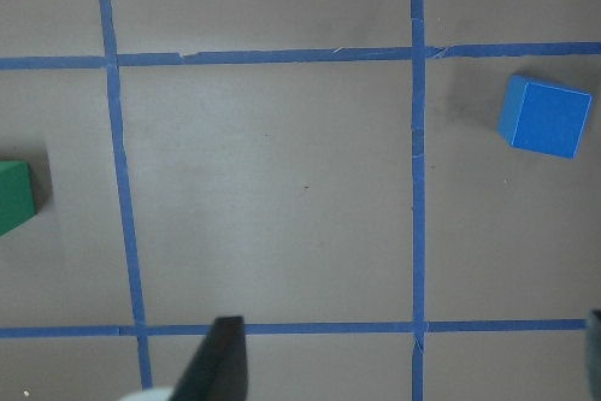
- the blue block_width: 6.2 cm
